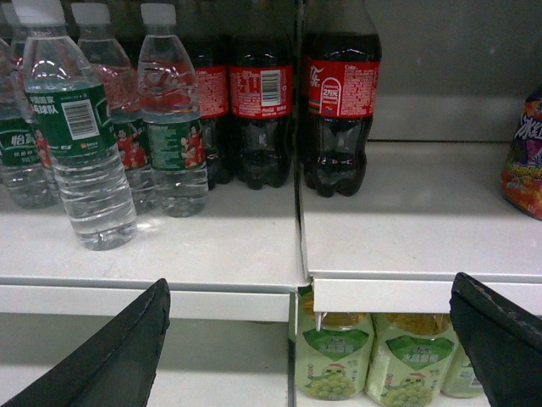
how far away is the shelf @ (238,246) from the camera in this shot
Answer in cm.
Relative to the camera, the shelf @ (238,246) sits at a depth of 36.2 cm.

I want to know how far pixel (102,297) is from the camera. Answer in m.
The estimated depth of pixel (102,297) from the camera is 0.313 m.

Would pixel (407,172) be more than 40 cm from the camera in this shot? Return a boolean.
true

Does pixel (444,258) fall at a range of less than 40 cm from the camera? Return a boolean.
true

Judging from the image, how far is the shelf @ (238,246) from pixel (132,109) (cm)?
Pixel (132,109) lies at a distance from the shelf @ (238,246) of about 18.2 cm.

